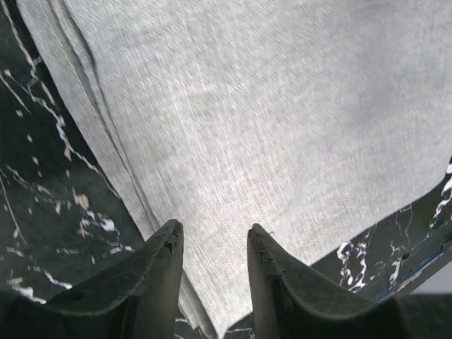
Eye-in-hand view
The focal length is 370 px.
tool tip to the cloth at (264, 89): 3.1 inches
